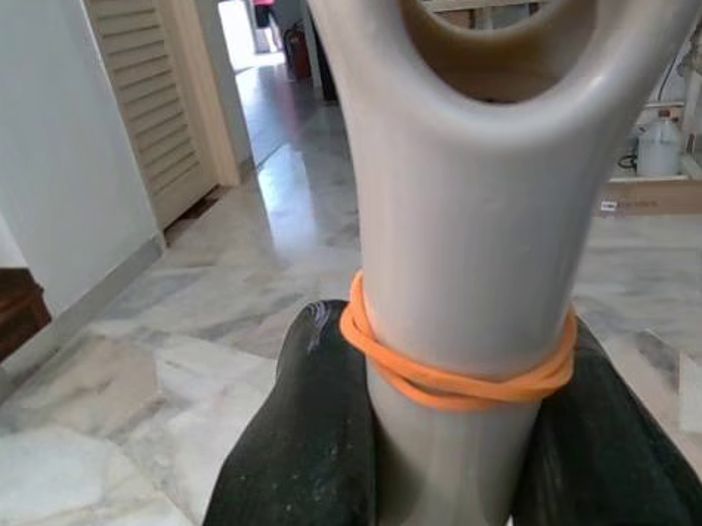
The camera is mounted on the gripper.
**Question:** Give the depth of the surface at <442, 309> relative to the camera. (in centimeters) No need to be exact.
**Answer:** 6

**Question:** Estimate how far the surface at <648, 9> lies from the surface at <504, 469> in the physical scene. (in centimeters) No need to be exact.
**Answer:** 5

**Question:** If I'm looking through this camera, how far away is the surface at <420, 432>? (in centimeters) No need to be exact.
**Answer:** 6

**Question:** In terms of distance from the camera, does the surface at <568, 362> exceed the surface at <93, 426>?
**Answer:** No

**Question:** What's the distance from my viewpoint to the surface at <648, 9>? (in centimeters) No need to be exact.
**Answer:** 5

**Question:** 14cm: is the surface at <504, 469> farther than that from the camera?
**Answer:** No

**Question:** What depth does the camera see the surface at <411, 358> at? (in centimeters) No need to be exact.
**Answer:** 6

